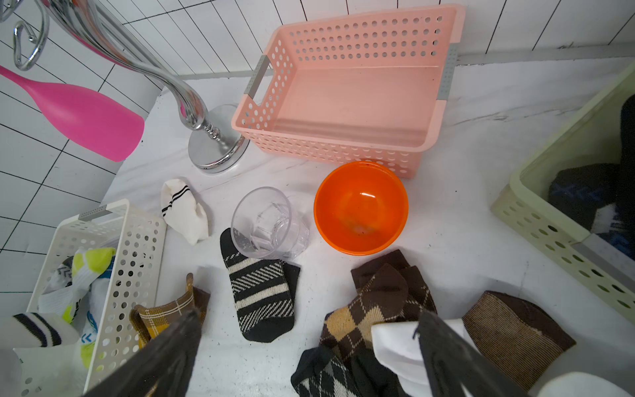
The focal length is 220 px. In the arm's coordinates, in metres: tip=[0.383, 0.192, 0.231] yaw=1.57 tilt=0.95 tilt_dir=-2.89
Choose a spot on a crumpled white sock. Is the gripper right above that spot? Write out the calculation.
Crumpled white sock: at (391, 346)
Going straight down, the gripper lands at: (360, 318)
Gap right in the image ~ 0.027 m
Gap up in the image ~ -0.023 m
Image right, in the arm's axes = (cos(yaw), sin(yaw)) = (cos(1.57), sin(1.57)) = (0.001, 1.000)
Image up, in the arm's axes = (-sin(yaw), cos(yaw)) = (-1.000, 0.001)
Move = gap right * image right + gap up * image up = 0.027 * (0.001, 1.000) + (-0.023) * (-1.000, 0.001) = (0.023, 0.027) m
New position = tip + move = (0.383, 0.192) + (0.023, 0.027) = (0.406, 0.219) m
Length of the move = sqrt(0.023**2 + 0.027**2) = 0.035 m
Lined up (within 0.02 m)? 0.035 >= 0.02, so no
